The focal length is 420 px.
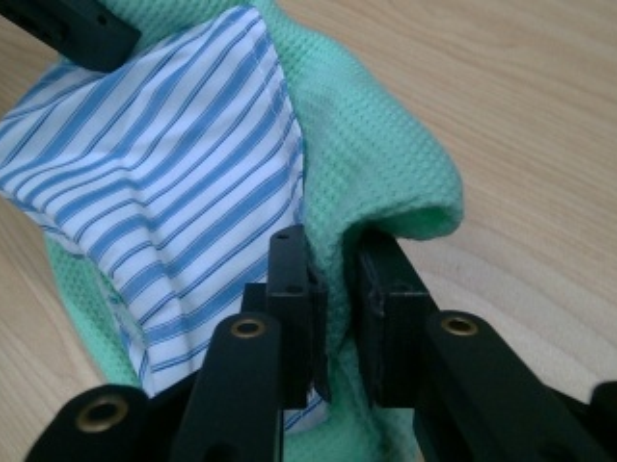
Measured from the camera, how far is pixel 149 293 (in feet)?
0.331

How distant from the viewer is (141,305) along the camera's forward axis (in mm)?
101

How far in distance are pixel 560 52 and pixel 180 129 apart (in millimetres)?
181

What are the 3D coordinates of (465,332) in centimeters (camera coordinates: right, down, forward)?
(2.5, 1.6, 6.8)

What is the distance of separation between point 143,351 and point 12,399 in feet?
0.248

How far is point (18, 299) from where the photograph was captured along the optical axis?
6.23 inches

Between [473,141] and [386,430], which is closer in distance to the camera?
[386,430]

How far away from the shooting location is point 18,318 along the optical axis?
0.508 feet

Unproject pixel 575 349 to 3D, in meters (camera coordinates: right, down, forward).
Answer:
(0.088, 0.039, 0.140)

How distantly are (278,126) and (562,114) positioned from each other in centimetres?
13.7

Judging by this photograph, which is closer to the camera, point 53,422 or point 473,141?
point 53,422

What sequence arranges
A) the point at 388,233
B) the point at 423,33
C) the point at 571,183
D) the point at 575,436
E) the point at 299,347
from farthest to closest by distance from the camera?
the point at 423,33 > the point at 571,183 > the point at 388,233 > the point at 299,347 > the point at 575,436

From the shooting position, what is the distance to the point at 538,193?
6.56 inches

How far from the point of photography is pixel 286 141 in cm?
11.3

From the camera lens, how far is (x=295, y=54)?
0.380 feet

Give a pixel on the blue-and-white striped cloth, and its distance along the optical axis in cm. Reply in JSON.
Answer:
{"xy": [147, 193], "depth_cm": 13.1}

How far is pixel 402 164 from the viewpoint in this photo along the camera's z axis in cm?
8.2

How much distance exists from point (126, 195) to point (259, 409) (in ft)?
0.313
